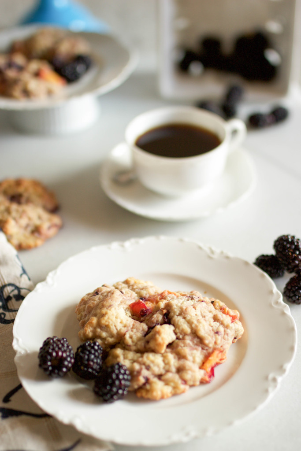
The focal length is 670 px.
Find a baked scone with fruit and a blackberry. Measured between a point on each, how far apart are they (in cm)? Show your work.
Baked scone with fruit: pixel (158, 334), depth ≈ 45.1 cm
Blackberry: pixel (112, 382), depth ≈ 42.9 cm
Gap in the image plane ≈ 4.1 cm
Depth gap = 45.1 − 42.9 = 2.2 cm
Total distance = √(gap in the image plane² + depth gap²) = √(4.1² + 2.2²) = 4.7 cm
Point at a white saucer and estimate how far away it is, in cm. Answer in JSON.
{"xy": [179, 206], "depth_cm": 61.6}
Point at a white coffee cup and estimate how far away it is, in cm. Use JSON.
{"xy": [184, 166], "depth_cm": 59.0}
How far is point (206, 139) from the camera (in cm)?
64.1
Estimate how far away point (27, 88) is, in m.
0.702
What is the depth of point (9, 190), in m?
0.624
